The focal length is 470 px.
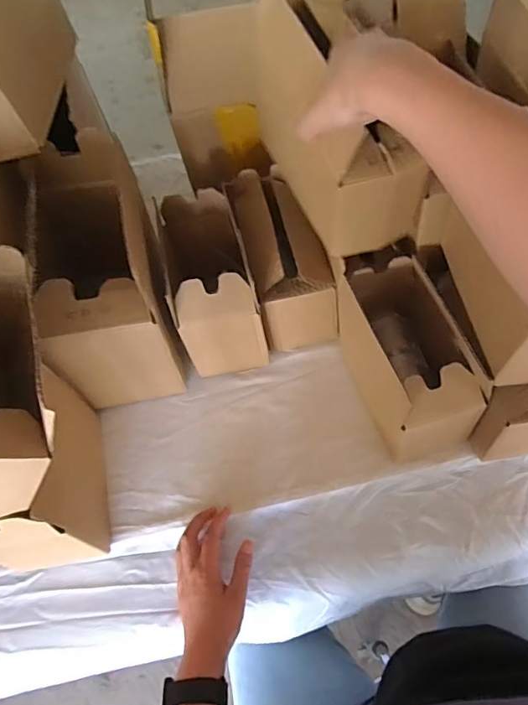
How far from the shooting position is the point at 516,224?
0.761 feet

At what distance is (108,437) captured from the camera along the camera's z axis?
604 millimetres

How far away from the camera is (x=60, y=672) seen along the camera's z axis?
0.57 m

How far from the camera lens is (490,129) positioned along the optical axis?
0.774 feet

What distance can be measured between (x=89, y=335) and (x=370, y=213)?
31.3 centimetres

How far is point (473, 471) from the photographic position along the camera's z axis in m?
0.53

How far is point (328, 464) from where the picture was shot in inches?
22.06

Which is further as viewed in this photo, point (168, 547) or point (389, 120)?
point (168, 547)

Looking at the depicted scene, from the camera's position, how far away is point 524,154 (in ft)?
0.73

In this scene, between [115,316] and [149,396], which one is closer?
[115,316]

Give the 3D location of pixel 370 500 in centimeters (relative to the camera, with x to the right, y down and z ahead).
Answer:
(12.5, 17.4, 52.9)

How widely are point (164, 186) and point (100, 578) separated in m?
0.63

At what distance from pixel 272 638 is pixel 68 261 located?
531 millimetres

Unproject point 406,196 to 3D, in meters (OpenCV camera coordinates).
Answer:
(0.132, -0.142, 0.433)

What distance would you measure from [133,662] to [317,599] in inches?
11.30

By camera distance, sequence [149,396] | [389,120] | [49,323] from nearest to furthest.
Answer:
[389,120], [49,323], [149,396]

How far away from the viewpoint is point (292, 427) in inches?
22.98

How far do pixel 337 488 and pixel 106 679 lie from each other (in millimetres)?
830

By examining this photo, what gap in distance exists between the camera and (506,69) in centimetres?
47.5

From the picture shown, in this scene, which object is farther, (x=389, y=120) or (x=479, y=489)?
(x=479, y=489)

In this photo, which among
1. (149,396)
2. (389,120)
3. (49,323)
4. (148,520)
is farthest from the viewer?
(149,396)

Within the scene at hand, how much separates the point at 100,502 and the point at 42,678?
22.4 centimetres

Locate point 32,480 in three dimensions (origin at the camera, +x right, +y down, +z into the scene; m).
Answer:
(-0.177, 0.100, 0.375)
